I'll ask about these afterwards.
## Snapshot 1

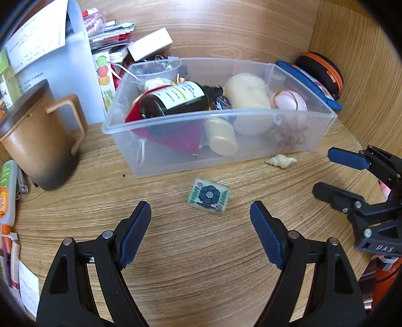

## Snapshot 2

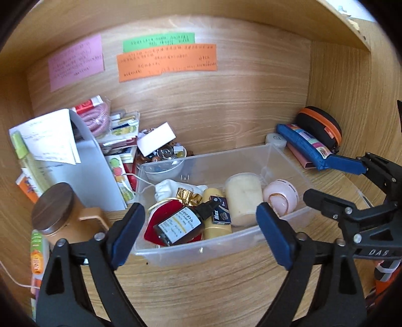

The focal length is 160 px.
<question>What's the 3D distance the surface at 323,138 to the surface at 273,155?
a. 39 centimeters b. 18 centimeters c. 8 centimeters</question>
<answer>b. 18 centimeters</answer>
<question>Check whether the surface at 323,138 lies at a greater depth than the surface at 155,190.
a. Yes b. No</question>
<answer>a. Yes</answer>
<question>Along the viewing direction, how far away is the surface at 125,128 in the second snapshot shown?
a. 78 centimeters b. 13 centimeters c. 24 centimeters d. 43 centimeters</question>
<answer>c. 24 centimeters</answer>
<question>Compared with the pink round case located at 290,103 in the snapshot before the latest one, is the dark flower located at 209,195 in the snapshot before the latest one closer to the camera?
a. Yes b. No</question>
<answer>a. Yes</answer>
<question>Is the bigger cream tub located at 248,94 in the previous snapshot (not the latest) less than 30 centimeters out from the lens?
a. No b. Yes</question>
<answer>b. Yes</answer>
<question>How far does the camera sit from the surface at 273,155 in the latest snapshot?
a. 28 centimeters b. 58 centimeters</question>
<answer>a. 28 centimeters</answer>
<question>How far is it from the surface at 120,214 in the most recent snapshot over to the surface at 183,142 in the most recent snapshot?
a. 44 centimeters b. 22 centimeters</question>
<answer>b. 22 centimeters</answer>
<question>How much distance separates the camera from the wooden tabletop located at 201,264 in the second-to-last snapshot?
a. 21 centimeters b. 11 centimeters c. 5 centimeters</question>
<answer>b. 11 centimeters</answer>
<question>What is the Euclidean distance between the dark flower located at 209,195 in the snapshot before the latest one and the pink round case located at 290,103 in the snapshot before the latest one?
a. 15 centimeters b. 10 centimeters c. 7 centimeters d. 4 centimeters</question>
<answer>a. 15 centimeters</answer>
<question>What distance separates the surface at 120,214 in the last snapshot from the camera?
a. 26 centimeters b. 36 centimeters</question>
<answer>a. 26 centimeters</answer>
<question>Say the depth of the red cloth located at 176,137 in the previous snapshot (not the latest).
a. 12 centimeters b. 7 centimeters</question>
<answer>a. 12 centimeters</answer>
